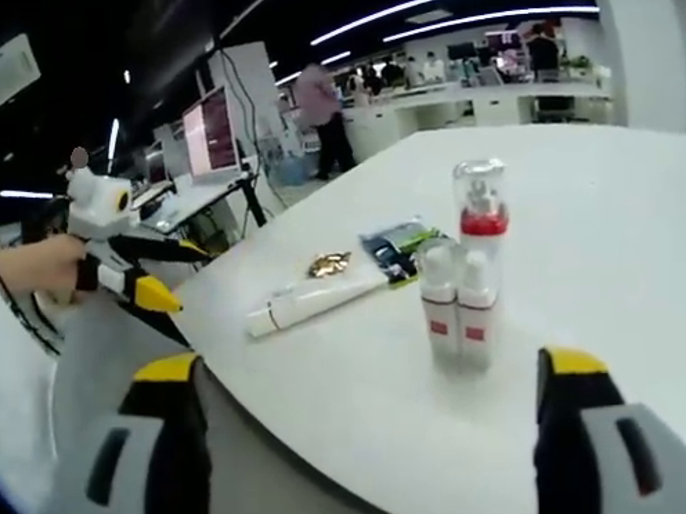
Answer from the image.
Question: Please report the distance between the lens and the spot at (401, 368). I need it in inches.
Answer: That's 10.3 inches.

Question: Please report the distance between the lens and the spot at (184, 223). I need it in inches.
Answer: That's 22.8 inches.

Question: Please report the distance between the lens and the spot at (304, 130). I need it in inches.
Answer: That's 138.7 inches.

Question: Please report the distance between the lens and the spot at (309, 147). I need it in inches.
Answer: That's 140.7 inches.

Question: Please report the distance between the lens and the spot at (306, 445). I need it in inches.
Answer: That's 8.6 inches.

